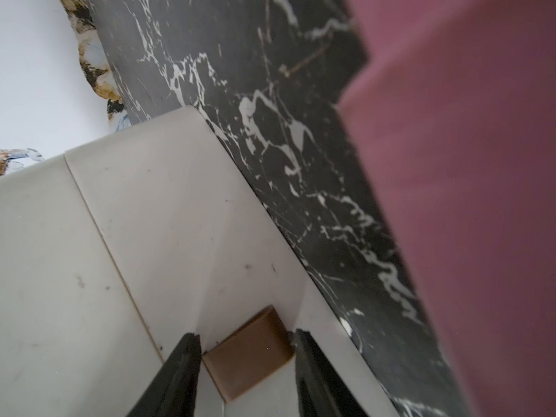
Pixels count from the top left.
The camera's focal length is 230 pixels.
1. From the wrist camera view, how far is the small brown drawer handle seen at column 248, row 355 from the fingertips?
About 0.9 cm
